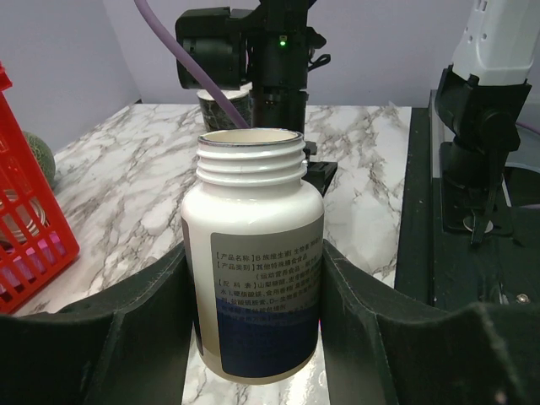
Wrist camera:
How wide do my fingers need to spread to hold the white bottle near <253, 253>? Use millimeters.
46mm
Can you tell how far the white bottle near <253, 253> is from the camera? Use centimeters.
9.8cm
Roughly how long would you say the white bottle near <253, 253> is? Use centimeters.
9.1cm
